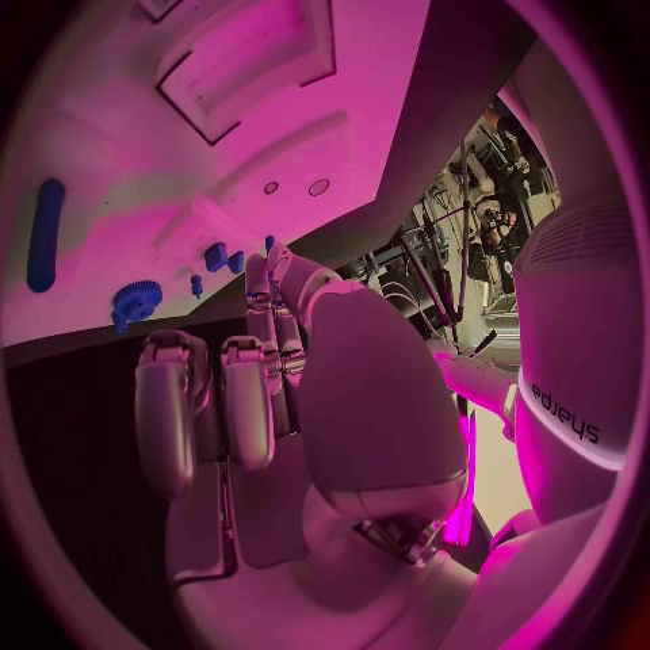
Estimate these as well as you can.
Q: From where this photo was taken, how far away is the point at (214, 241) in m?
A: ~0.156 m.
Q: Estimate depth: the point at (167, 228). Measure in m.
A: ~0.108 m.
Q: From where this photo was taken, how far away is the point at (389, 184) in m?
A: ~0.223 m.
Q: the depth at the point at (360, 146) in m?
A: ~0.132 m.
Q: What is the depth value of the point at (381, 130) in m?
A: ~0.119 m.
